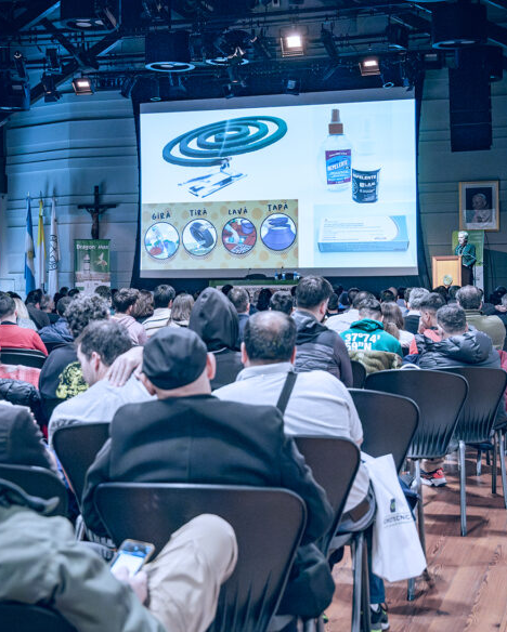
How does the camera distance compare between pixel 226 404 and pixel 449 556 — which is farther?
pixel 449 556

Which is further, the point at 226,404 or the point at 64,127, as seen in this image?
the point at 64,127

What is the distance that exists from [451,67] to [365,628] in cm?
1086

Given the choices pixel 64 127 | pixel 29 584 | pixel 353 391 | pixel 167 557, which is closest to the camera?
pixel 29 584

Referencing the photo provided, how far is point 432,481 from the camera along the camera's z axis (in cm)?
557

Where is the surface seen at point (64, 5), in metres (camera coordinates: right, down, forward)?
(-2.32, -3.81, 10.08)

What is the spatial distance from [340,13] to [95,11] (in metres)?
4.72

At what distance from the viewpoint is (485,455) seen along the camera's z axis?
6457 millimetres

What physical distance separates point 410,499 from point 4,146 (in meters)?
15.7

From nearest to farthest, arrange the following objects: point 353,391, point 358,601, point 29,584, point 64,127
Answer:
point 29,584
point 358,601
point 353,391
point 64,127

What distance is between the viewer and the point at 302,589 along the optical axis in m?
2.16

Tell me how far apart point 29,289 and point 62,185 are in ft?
7.28

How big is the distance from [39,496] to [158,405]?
0.51 metres

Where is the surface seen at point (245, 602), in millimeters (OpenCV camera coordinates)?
(-20, 718, 2051)

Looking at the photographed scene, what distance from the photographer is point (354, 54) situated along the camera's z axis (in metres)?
13.3

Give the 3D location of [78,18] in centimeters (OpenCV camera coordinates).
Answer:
(-216, -367, 1013)

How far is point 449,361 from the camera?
4.80 metres

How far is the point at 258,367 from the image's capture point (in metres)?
2.71

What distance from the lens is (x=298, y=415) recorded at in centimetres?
269

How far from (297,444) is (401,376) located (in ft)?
5.93

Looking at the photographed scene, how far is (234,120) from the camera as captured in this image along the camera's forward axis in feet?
47.0

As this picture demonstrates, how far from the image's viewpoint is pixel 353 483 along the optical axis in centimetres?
265
